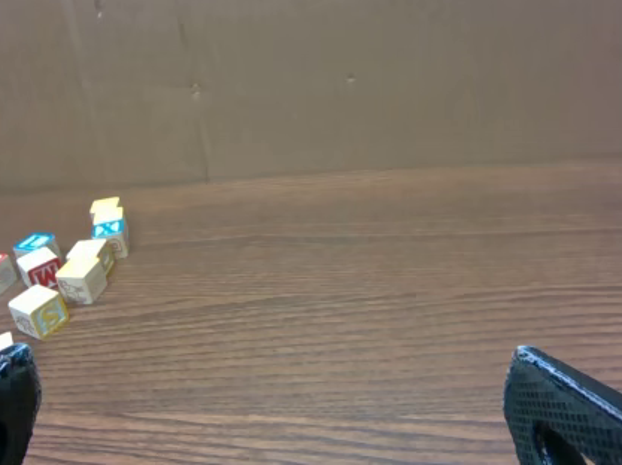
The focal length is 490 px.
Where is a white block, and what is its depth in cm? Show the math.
Location: (39, 264)
Opposite edges: (18, 264), (58, 268)
Span in pixels = sqrt((58 - 18)^2 + (268 - 264)^2) = 40 px
Physical span: about 3.5 cm
Depth = focal length * physical span / span in pixels = 490 * 3.5 / 40 = 42.9 cm
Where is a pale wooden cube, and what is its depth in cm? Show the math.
Location: (39, 309)
Opposite edges: (17, 326), (61, 296)
Span in pixels = sqrt((61 - 17)^2 + (326 - 296)^2) = 53 px
Physical span: about 4.3 cm
Depth = focal length * physical span / span in pixels = 490 * 4.3 / 53 = 39.8 cm
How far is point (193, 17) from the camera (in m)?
0.567
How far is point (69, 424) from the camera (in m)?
0.315
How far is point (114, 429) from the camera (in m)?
0.307
